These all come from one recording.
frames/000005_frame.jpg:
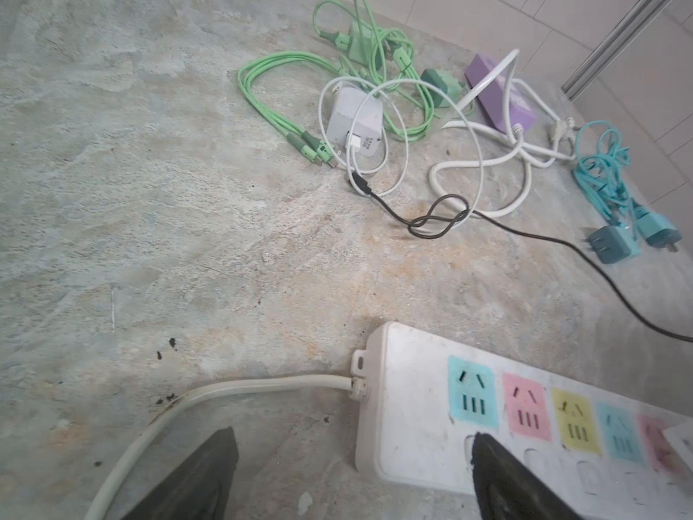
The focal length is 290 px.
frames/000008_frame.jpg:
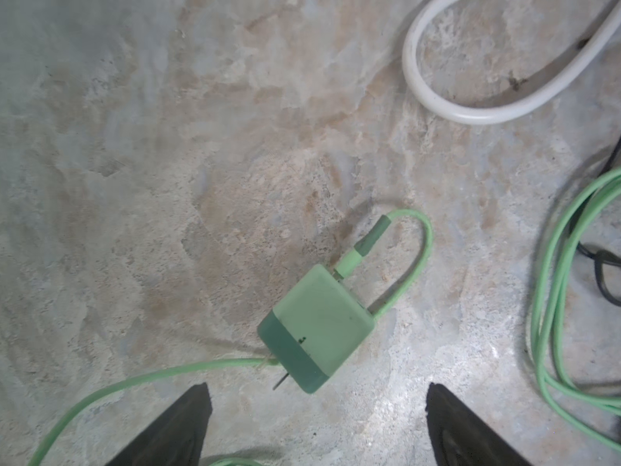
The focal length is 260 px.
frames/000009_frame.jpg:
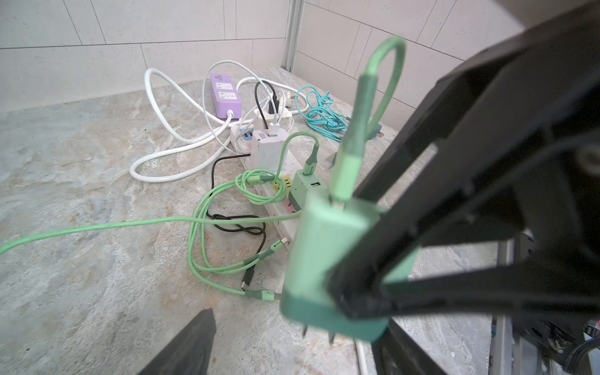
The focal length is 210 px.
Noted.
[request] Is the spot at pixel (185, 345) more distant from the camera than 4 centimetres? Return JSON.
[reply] {"answer": true}
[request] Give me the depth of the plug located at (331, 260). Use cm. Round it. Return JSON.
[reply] {"answer_cm": 7}
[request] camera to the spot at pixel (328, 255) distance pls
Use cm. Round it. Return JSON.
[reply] {"answer_cm": 7}
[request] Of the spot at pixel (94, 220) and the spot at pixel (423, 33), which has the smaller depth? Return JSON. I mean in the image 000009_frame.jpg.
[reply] {"answer": "spot at pixel (94, 220)"}
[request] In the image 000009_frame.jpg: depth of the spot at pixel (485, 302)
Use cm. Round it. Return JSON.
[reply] {"answer_cm": 6}
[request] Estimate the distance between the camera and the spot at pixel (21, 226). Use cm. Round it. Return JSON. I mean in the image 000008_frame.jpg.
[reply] {"answer_cm": 16}
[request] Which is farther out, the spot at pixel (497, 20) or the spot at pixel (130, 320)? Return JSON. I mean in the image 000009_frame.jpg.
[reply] {"answer": "spot at pixel (497, 20)"}
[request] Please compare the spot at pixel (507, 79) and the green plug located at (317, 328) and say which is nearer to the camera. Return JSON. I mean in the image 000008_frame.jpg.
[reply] {"answer": "green plug located at (317, 328)"}
